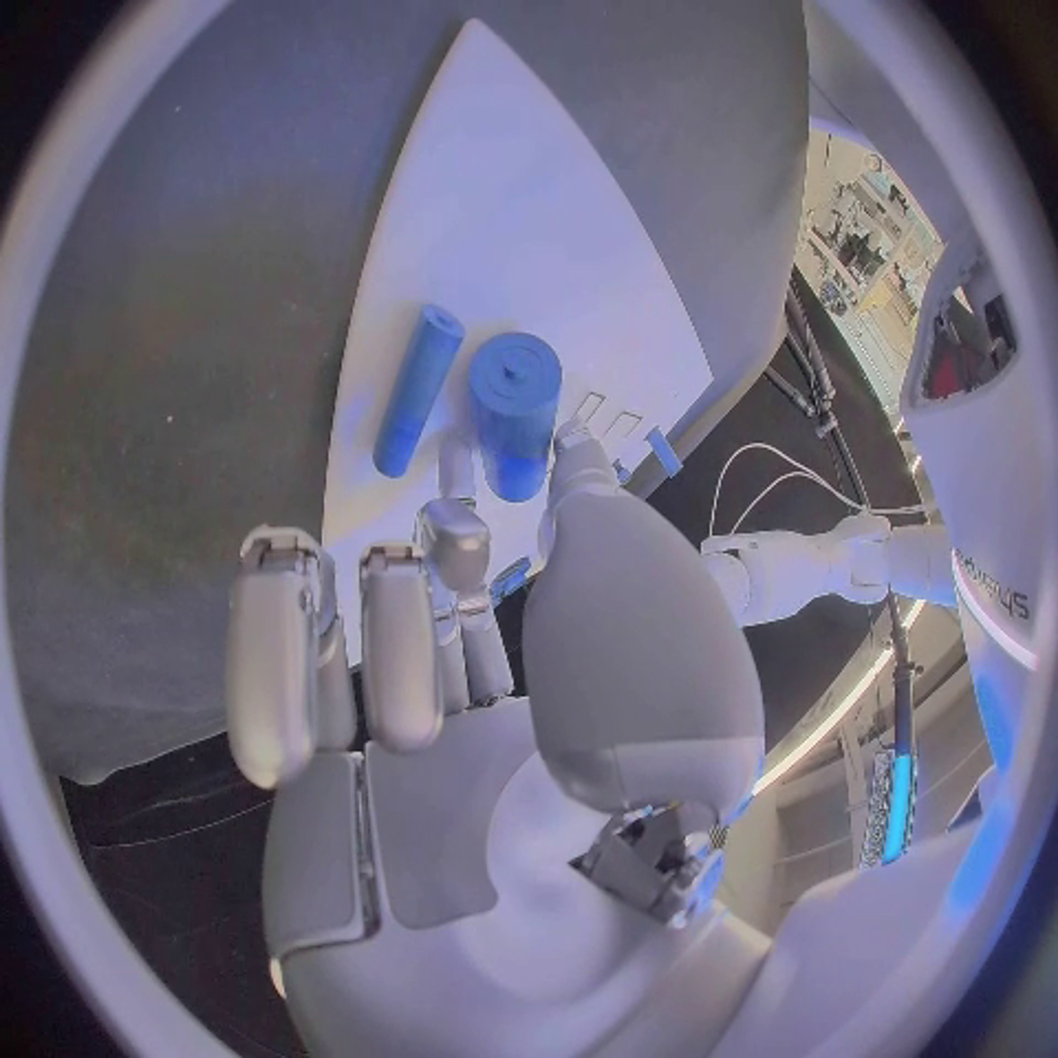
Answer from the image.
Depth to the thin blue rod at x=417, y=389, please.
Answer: The camera is 8.1cm from the thin blue rod at x=417, y=389.
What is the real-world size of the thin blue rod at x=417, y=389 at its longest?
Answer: Somewhere around 4.8cm.
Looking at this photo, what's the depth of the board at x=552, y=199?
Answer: It's about 6.9cm away.
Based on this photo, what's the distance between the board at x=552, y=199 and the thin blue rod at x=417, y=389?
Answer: Approximately 6.3cm.
